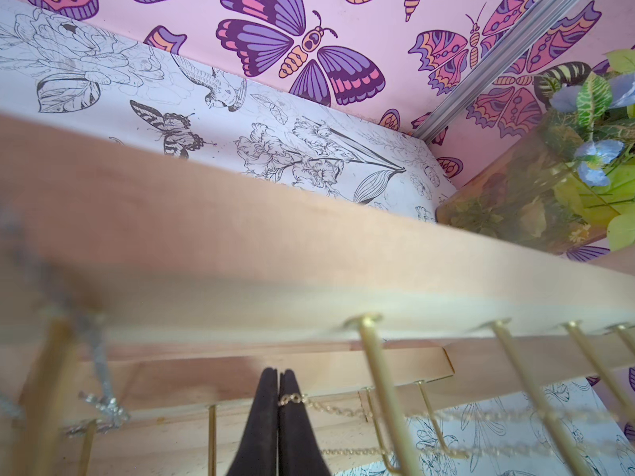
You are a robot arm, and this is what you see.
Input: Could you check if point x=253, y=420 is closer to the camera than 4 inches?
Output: yes
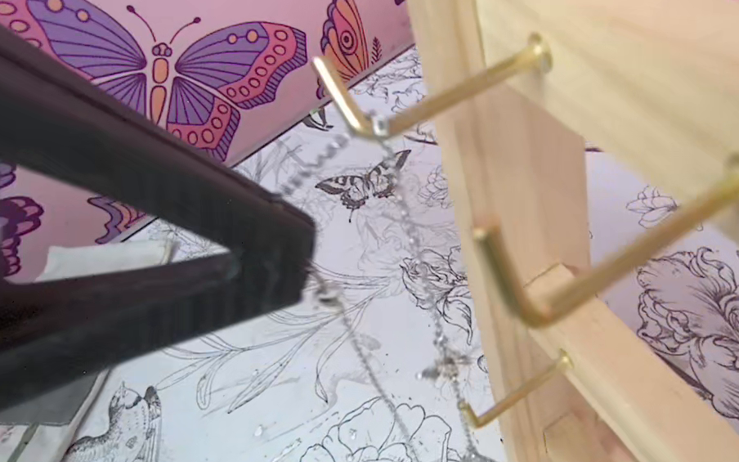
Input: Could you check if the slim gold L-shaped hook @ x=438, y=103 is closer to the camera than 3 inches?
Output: no
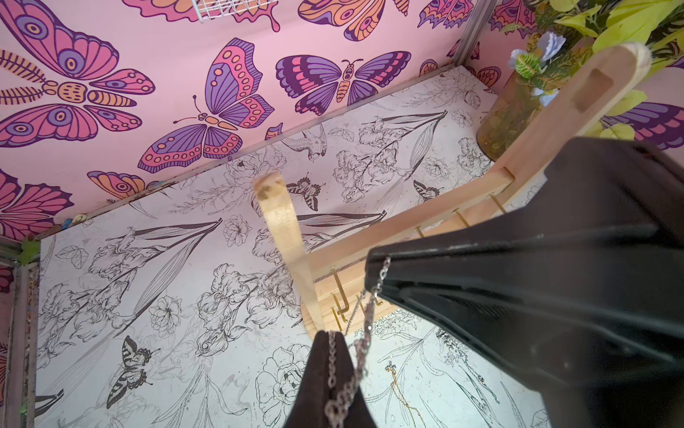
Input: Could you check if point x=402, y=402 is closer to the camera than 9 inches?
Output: no
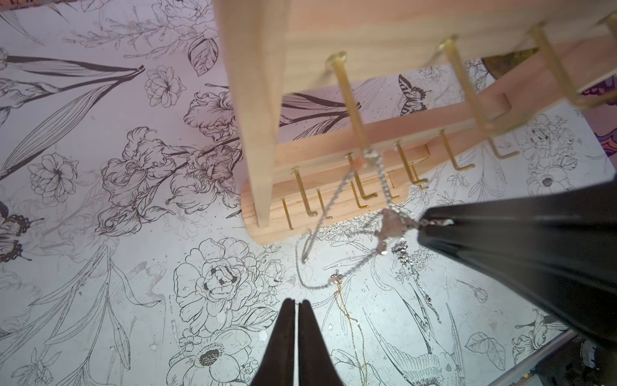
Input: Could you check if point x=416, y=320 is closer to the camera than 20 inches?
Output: yes
